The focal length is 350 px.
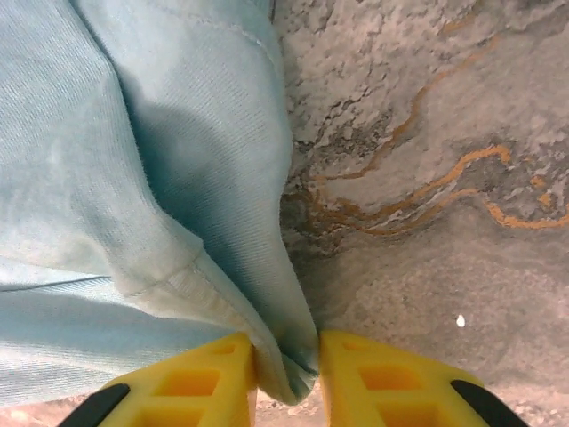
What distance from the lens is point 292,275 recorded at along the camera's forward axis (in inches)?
3.33

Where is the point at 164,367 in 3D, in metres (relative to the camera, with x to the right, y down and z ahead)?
(-0.025, 0.032, 0.071)

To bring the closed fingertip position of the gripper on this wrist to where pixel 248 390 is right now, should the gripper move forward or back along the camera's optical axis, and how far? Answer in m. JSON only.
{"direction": "back", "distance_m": 0.020}

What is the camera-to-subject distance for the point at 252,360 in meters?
0.08

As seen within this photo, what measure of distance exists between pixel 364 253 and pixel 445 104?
0.124ft

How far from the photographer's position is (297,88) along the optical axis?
0.253 feet

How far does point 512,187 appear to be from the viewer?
2.92 inches

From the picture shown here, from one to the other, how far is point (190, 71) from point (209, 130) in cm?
1.3

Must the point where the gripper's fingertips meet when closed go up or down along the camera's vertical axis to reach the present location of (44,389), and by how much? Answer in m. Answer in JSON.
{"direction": "down", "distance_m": 0.020}

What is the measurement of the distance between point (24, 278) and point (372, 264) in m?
0.10

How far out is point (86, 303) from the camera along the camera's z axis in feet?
0.33

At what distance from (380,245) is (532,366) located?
4.8cm

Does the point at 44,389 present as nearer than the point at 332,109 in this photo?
No

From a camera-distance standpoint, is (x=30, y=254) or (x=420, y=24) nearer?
(x=420, y=24)

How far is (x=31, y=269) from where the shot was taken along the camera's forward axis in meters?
0.10

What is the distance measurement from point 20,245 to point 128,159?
0.140 feet

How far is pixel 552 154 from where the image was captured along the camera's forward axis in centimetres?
7.1

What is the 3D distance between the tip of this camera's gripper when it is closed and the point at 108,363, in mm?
53

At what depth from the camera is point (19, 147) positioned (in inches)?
3.50

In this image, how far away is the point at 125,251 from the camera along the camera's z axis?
3.20 inches

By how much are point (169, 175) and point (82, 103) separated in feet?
0.09

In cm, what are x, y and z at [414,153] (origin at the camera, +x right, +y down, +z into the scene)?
(2.8, -1.3, 7.6)

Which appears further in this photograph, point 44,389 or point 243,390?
point 44,389

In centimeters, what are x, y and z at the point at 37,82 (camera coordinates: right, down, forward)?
(-6.1, -3.2, 8.4)

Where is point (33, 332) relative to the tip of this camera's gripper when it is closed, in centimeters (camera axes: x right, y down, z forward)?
(-7.6, 0.0, 0.8)
